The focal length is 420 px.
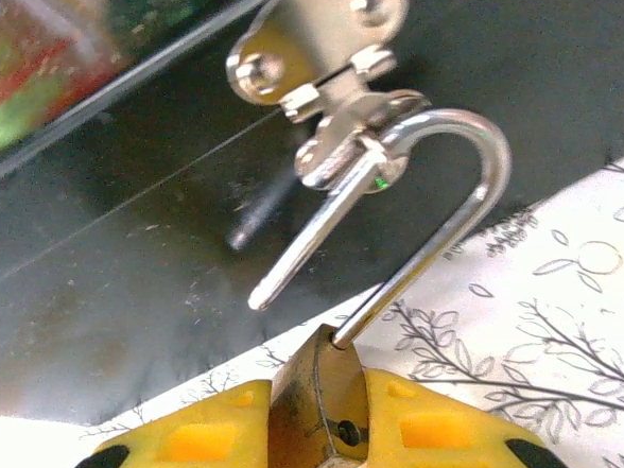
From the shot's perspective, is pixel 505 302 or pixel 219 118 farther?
pixel 505 302

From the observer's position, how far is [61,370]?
101mm

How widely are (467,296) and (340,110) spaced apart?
0.219ft

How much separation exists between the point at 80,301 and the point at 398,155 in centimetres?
6.9

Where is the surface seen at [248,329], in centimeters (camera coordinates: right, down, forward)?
(-1.7, 2.6, 11.3)

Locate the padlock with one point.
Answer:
(309, 394)

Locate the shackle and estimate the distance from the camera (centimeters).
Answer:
(481, 198), 6.9 centimeters

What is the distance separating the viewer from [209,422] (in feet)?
0.231

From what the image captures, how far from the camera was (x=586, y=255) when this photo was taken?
100mm

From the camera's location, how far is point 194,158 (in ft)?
0.212

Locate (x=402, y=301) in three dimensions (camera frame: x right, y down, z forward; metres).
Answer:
(0.024, 0.018, 0.112)

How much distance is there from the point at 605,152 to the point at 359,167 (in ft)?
0.247

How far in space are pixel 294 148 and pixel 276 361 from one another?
0.071m

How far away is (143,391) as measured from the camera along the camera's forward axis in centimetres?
12.2

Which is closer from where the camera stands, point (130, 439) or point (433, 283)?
point (130, 439)

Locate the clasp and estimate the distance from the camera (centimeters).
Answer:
[340,144], 6.5 centimeters

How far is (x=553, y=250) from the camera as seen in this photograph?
0.103 m

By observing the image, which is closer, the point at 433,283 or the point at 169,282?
the point at 169,282

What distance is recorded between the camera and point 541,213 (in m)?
0.109

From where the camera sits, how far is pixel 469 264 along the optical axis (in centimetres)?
11.0

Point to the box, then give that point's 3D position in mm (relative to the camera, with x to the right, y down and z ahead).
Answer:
[125,262], at (-35, 5, 78)
